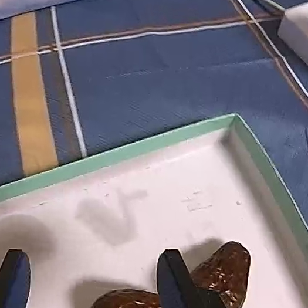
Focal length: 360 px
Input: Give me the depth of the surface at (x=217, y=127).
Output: Estimated at 248 millimetres.
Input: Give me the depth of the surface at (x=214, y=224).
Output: Estimated at 232 millimetres.
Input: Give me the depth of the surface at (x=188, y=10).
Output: Estimated at 346 millimetres.
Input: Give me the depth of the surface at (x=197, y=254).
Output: Estimated at 221 millimetres.
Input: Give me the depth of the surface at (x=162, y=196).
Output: Estimated at 241 millimetres.
